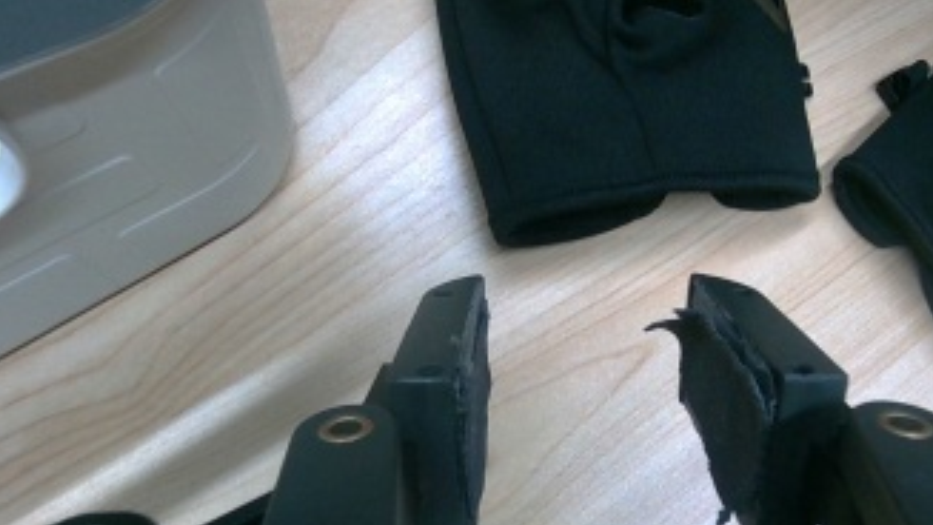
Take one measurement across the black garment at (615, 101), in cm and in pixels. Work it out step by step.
True span ≈ 9.4 cm
Opposite edges: (464, 125), (802, 72)
Span in pixels = √((802 - 464)² + (125 - 72)²) = 342 px
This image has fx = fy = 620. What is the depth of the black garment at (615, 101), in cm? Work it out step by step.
Distance = focal length × true span / span in pixels = 620 × 9.4 / 342 = 17.0 cm
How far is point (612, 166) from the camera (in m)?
0.151
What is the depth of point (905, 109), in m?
0.177
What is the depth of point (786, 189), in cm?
16.2
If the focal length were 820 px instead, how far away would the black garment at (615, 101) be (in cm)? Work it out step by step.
Distance = focal length × true span / span in pixels = 820 × 9.4 / 342 = 22.5 cm
